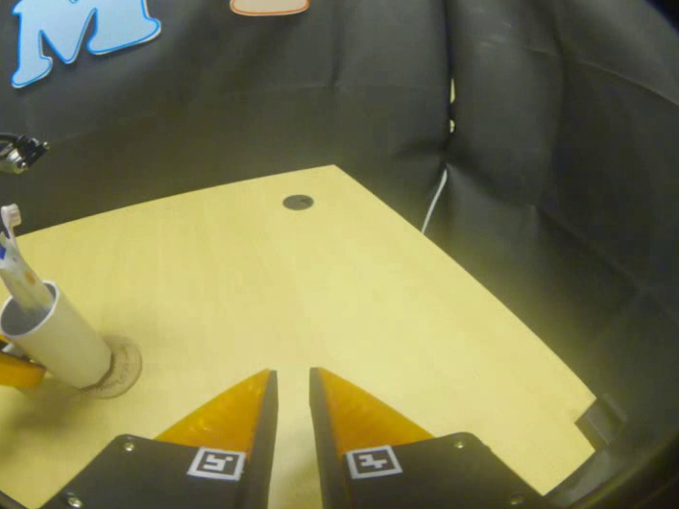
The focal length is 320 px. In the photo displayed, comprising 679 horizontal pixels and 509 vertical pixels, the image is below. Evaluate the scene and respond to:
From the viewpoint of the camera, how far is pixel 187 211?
0.50 m

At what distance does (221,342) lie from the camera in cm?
27.0

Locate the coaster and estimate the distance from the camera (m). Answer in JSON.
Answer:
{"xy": [118, 367], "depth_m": 0.220}

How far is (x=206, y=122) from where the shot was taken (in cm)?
49.8

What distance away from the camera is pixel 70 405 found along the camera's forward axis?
177mm

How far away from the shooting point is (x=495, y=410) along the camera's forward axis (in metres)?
0.22

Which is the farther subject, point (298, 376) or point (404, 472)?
point (298, 376)

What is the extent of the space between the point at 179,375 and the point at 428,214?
26.15 inches

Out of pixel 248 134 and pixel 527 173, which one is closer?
pixel 527 173

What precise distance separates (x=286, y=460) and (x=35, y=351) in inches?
8.34

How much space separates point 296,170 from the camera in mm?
640

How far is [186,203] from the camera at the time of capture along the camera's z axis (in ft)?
1.73

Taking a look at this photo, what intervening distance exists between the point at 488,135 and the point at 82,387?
70.8cm

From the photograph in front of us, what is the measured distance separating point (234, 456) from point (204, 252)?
0.37 m

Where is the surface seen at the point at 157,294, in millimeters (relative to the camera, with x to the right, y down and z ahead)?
(-207, 51, 317)

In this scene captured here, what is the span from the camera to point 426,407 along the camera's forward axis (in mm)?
227

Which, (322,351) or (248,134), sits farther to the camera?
(248,134)

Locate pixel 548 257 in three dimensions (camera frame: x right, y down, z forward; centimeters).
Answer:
(39.2, 0.3, 49.6)
